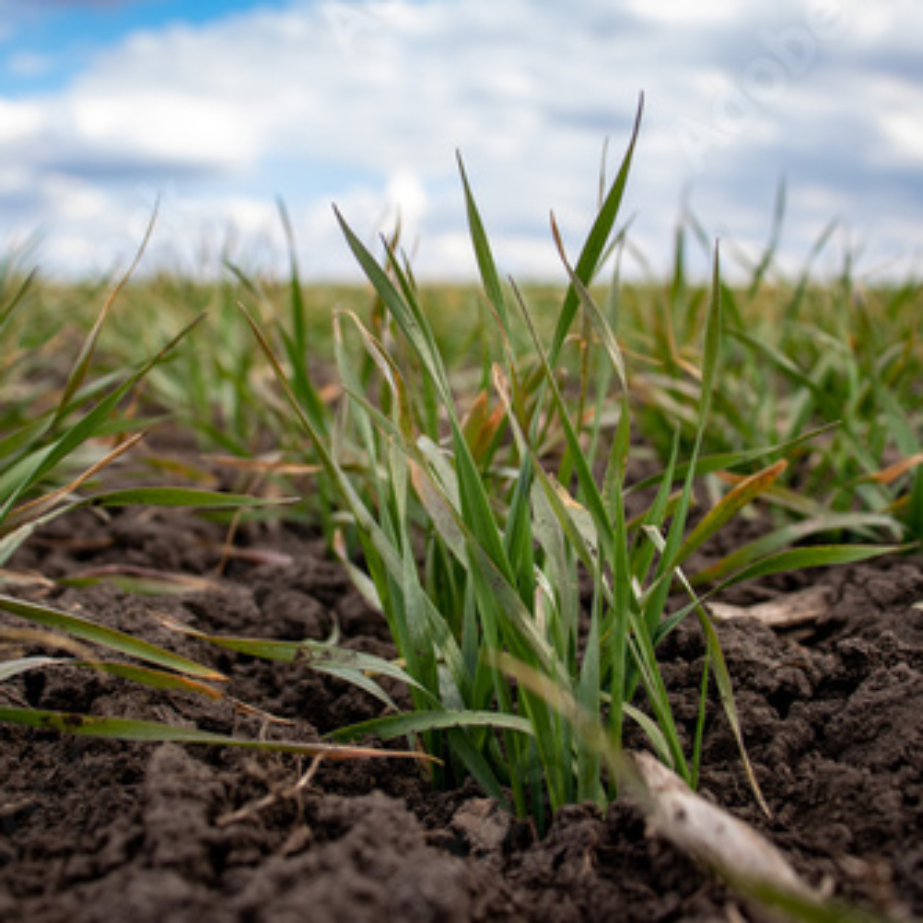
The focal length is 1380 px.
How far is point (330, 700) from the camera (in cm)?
42.8
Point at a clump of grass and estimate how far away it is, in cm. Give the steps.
Position in the image: (526, 531)
Opposite edges: (465, 178), (603, 802)
Size in pixels = √((603 - 465)² + (802 - 178)²) = 639 px
Actual size ≈ 17.0 cm
Depth = focal length · actual size / size in pixels = 1380 · 17.0 / 639 = 36.7 cm
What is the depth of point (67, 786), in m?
0.364
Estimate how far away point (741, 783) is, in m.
0.364
